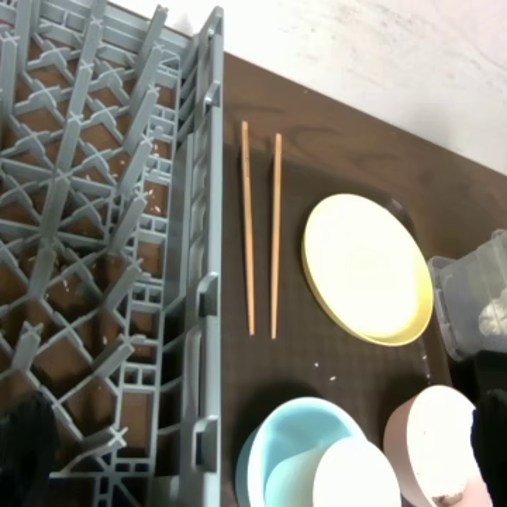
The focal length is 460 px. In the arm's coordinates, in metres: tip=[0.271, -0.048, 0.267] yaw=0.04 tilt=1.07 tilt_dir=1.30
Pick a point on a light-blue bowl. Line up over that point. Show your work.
Light-blue bowl: pixel (306, 423)
Spot straight below the gripper: (54, 485)
Gap right in the picture ≈ 0.182 m
Gap up in the picture ≈ 0.052 m
Picture right, in the arm's axes = (cos(yaw), sin(yaw)) = (cos(0.04), sin(0.04)) = (0.999, 0.040)
Picture up, in the arm's axes = (-sin(yaw), cos(yaw)) = (-0.040, 0.999)
Move = gap right × picture right + gap up × picture up = 0.182 × (0.999, 0.040) + 0.052 × (-0.040, 0.999) = (0.180, 0.059) m
New position = tip + move = (0.271, -0.048) + (0.180, 0.059) = (0.451, 0.011) m
Distance to move = √(0.180² + 0.059²) = 0.189 m
Lined up already (within 0.02 m)? 0.189 ≥ 0.02, so no
